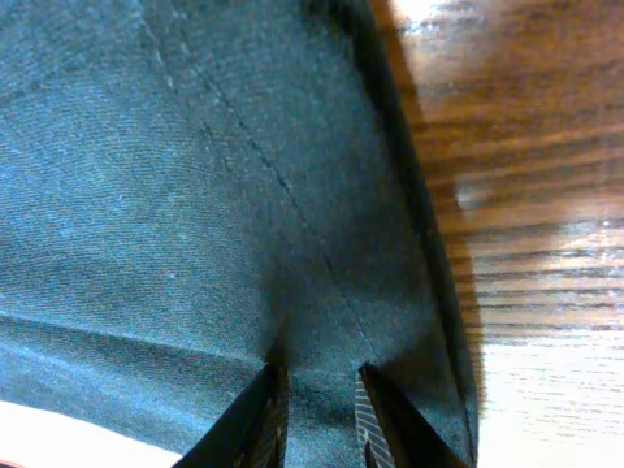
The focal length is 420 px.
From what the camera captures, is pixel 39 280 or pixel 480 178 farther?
pixel 39 280

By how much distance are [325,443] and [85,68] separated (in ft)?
0.338

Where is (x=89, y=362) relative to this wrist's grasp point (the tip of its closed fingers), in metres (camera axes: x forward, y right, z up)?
(0.039, -0.072, -0.006)

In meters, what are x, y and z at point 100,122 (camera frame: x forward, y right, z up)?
(0.068, -0.034, 0.018)

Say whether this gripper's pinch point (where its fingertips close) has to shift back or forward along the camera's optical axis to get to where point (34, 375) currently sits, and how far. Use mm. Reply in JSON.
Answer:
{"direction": "forward", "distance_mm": 60}

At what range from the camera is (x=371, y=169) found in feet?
0.196

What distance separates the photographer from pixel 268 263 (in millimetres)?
78

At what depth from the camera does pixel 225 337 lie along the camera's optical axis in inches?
3.81

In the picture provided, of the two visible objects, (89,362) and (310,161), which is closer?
(310,161)

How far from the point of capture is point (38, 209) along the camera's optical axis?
8.6 centimetres

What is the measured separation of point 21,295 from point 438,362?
105 millimetres

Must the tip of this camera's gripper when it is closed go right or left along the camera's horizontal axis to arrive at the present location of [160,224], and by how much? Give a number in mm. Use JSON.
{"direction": "left", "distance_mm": 30}

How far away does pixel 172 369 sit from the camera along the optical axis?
120 millimetres

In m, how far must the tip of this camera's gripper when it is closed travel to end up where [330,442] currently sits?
0.028

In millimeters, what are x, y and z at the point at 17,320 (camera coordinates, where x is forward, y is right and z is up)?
(129, -89, -26)

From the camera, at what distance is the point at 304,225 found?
0.230ft

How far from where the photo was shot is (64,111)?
6.8cm

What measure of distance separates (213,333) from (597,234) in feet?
0.254

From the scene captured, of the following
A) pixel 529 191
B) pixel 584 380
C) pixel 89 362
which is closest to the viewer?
pixel 529 191

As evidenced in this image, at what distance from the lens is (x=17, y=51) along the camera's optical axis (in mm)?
63

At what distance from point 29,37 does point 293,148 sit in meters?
0.041

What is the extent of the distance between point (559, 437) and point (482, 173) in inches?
2.93

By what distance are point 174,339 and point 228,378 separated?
0.018 meters

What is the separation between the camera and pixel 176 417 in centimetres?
14.2

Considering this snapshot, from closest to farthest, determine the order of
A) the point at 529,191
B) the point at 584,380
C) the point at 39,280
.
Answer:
the point at 529,191, the point at 584,380, the point at 39,280

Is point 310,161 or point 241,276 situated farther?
point 241,276

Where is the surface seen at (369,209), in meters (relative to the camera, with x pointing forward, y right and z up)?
(0.064, 0.009, 0.004)
